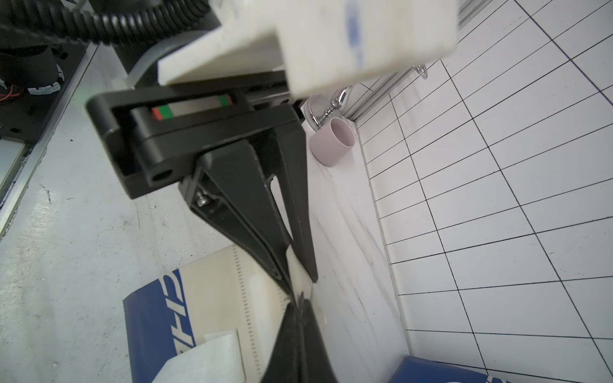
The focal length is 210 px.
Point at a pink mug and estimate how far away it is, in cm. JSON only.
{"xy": [333, 141], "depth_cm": 54.4}
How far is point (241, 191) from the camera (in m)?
0.097
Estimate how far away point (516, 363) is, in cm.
38.7
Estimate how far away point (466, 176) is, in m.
0.503
